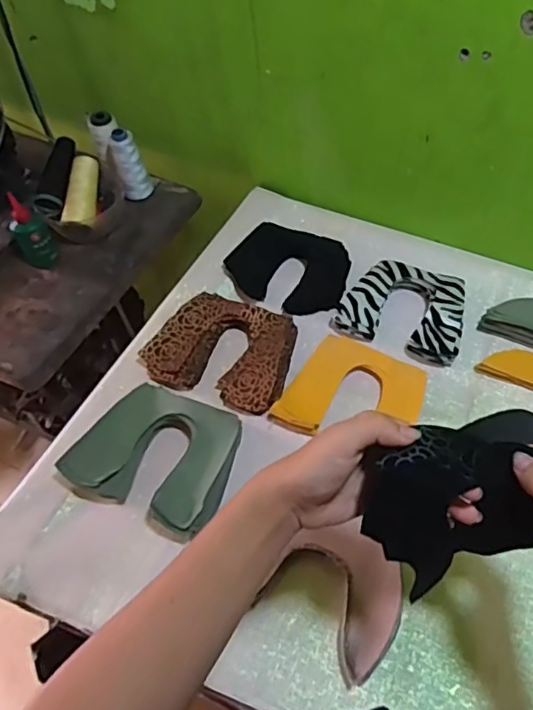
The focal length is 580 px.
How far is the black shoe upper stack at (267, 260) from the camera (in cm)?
79.7
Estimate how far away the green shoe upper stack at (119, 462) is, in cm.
61.0
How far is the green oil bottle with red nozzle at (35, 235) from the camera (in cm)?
78.4
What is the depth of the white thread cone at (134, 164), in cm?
87.0
